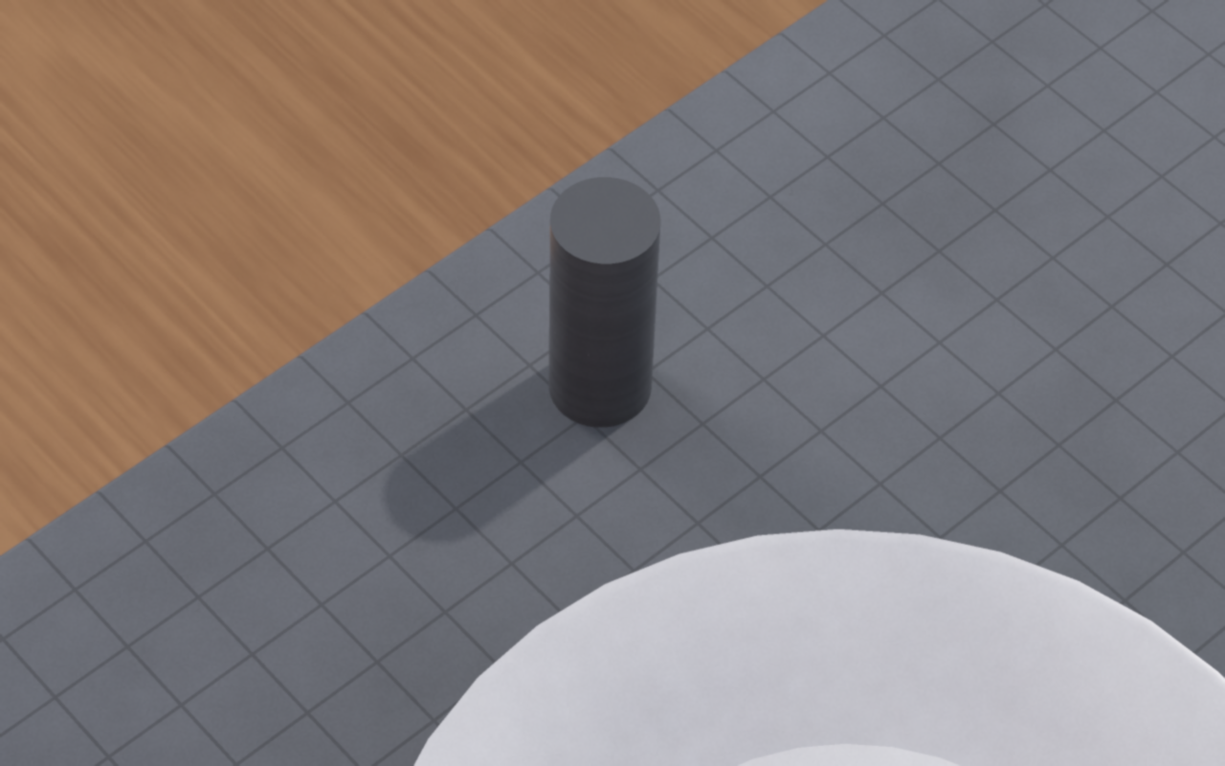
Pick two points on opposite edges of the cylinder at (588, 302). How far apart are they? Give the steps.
Physical size ≈ 2.4 cm
Edges: (550, 301), (656, 304)
Size in the image = √((656 − 550)² + (304 − 301)²) = 106 px
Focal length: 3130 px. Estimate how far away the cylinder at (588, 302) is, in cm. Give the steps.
Distance from the camera = focal length × physical size ÷ size in the image = 3130 × 2.4 ÷ 106 = 70.9 cm
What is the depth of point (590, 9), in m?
1.635
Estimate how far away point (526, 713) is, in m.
0.667
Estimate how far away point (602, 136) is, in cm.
158.5
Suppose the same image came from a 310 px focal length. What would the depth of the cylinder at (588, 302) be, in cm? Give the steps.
Distance from the camera = focal length × physical size ÷ size in the image = 310 × 2.4 ÷ 106 = 7.0 cm
